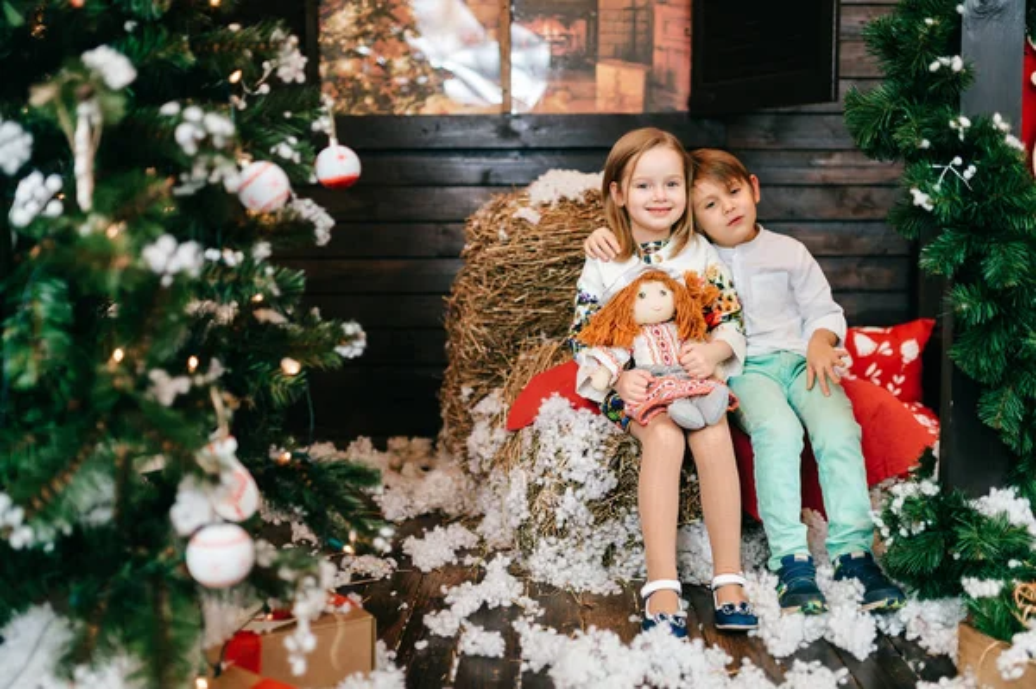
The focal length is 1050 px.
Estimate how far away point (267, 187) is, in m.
1.604
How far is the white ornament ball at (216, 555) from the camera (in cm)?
142.6
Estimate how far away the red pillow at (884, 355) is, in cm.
349.4
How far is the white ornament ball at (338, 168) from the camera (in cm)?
178.9
